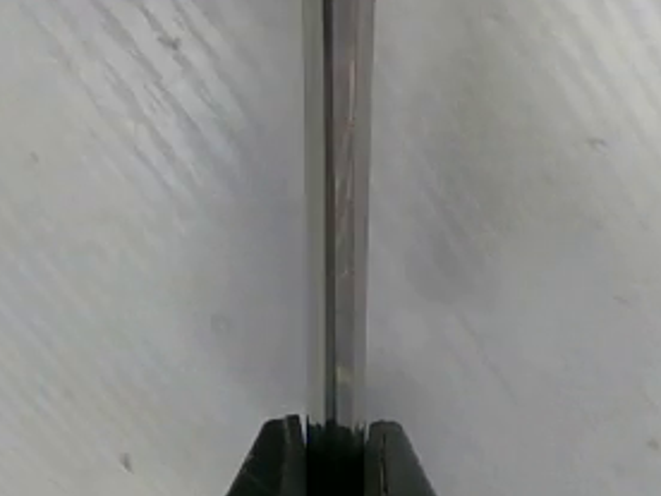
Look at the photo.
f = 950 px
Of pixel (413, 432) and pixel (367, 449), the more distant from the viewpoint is pixel (413, 432).
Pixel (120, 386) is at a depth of eighteen centimetres.
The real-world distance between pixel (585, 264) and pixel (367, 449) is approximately five centimetres.
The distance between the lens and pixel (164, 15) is fifteen centimetres.
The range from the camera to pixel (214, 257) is sixteen centimetres.
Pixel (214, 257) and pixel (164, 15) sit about four centimetres from each other.
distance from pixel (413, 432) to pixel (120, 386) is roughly six centimetres
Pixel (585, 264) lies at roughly sixteen centimetres from the camera.
